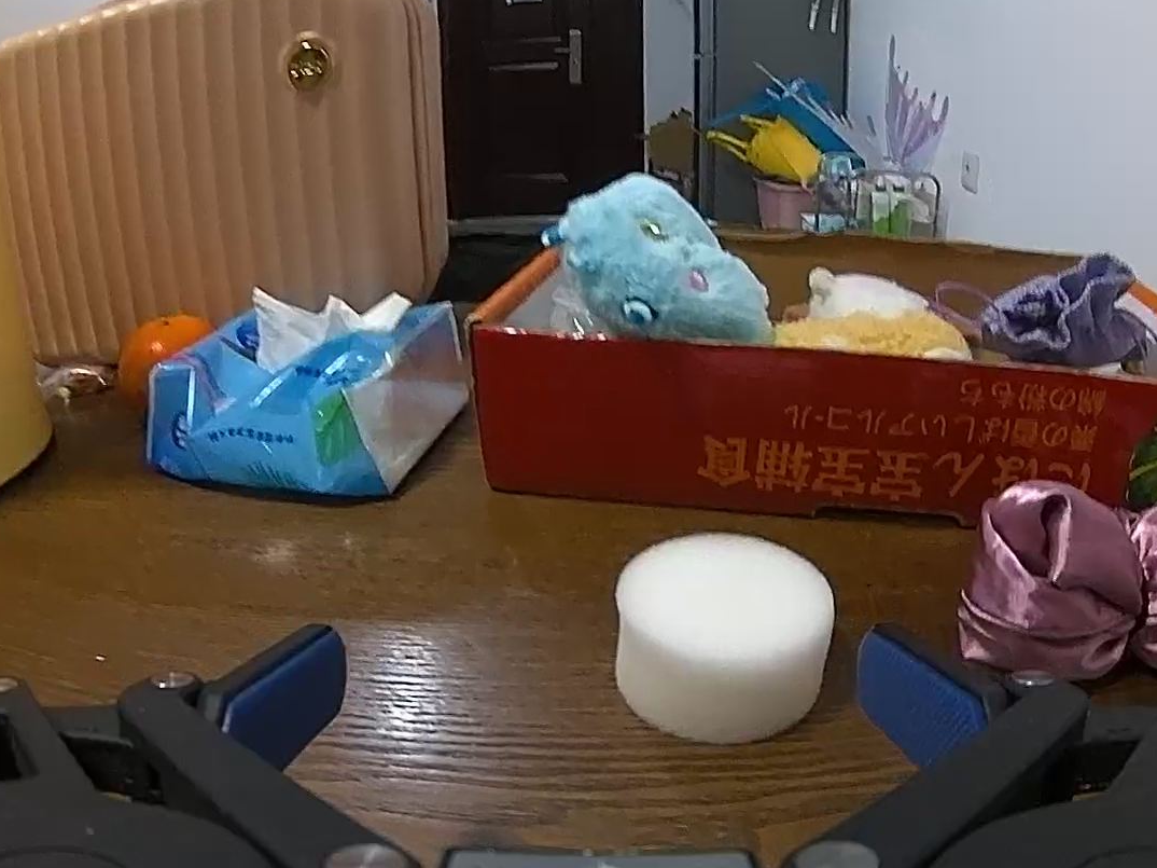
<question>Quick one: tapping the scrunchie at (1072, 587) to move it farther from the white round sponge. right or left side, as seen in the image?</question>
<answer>left</answer>
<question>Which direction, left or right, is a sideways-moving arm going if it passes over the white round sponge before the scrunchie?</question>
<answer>right</answer>
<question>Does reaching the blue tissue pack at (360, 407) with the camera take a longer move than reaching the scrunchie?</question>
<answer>yes</answer>
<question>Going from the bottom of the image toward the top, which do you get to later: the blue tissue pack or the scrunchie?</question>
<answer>the blue tissue pack</answer>
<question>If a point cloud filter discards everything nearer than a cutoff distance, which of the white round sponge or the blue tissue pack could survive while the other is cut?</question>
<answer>the blue tissue pack</answer>
